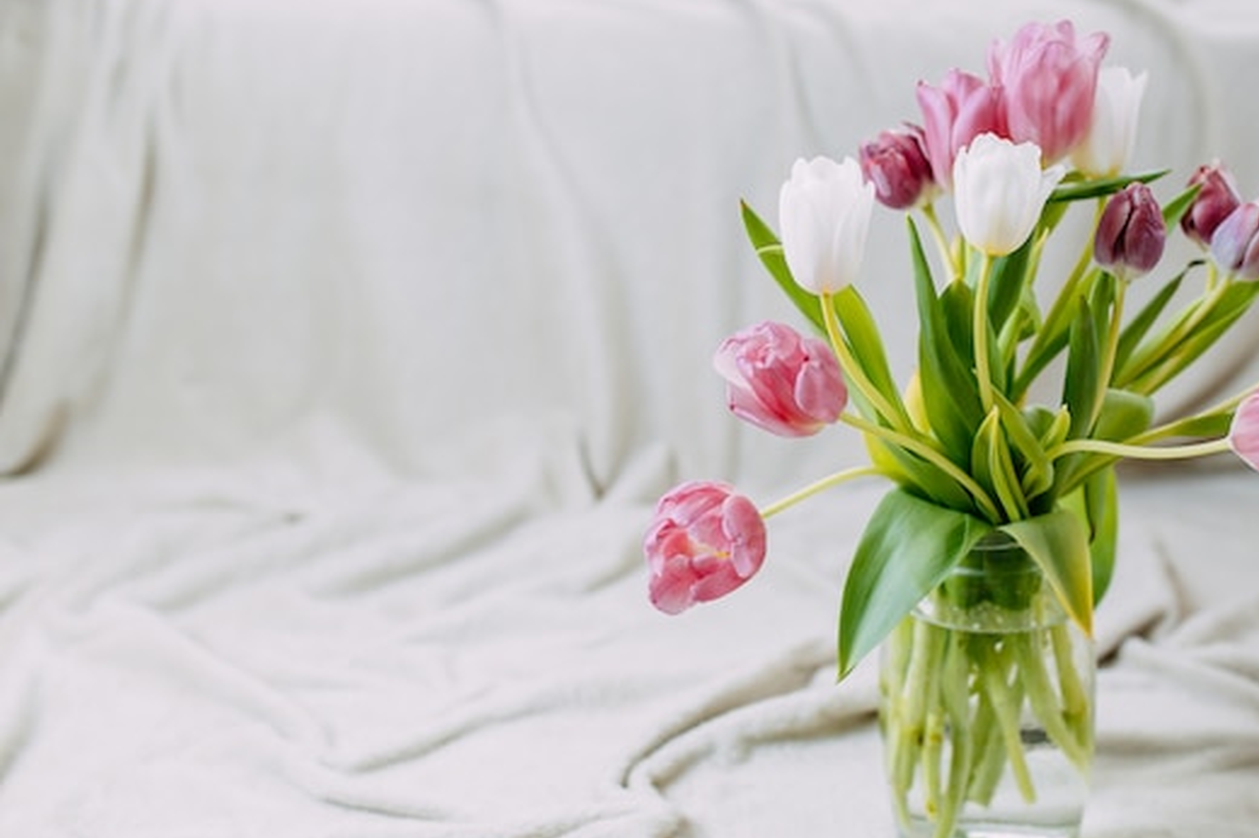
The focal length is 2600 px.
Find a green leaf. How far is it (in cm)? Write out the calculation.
Position in the image: (899, 567)
Opposite edges: (838, 676), (940, 507)
Size in pixels = sqrt((940 - 838)**2 + (676 - 507)**2) = 197 px
Actual size ~ 10.4 cm
Distance from the camera = focal length * actual size / size in pixels = 2600 * 10.4 / 197 = 137.3 cm
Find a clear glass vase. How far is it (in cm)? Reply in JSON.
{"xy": [989, 720], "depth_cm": 144.1}
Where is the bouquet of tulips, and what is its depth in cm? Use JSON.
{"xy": [1010, 342], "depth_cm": 142.0}
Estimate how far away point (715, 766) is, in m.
1.671
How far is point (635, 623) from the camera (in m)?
1.904
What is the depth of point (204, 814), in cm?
161.4
